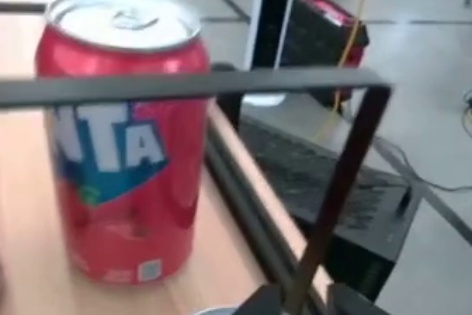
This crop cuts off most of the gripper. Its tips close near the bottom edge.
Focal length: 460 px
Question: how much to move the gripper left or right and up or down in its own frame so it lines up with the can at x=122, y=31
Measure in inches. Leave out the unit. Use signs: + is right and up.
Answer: (-2.3, 2.5)

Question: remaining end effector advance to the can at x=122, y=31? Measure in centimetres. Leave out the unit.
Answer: 7.6

